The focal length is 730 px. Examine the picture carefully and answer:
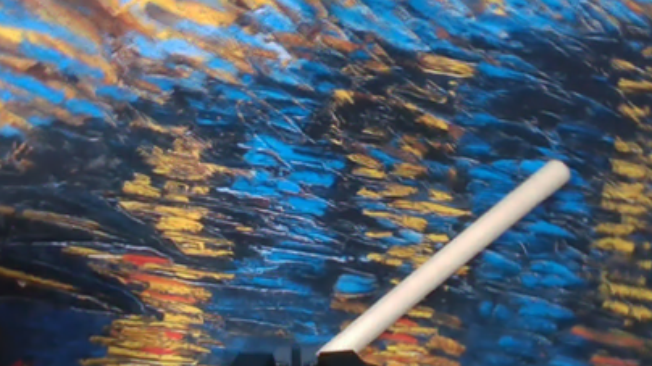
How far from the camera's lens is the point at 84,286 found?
1.289 ft

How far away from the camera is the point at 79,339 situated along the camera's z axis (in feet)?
1.295

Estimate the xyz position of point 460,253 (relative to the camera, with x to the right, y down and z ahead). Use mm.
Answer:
(77, 41, 423)

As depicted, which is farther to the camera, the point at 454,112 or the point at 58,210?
the point at 454,112

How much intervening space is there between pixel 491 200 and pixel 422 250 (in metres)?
0.051

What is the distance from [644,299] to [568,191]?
83mm

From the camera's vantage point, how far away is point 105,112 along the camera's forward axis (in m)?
0.389

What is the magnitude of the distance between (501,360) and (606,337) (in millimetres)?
68

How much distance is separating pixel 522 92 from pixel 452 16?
61 millimetres

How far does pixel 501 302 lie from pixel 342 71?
16.5 cm

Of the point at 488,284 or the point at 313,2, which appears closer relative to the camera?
the point at 313,2

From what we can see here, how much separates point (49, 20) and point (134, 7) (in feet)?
0.146

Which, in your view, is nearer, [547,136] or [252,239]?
[252,239]

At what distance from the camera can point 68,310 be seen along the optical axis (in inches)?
15.45

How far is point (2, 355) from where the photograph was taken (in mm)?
388

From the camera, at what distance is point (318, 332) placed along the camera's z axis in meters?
0.417

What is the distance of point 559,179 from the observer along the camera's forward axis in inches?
16.85

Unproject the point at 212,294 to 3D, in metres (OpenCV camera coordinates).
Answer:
(-0.063, 0.062, 0.406)

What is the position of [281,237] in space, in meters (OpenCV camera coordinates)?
(-0.025, 0.031, 0.410)

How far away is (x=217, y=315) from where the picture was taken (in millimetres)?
407

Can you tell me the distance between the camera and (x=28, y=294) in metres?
0.388
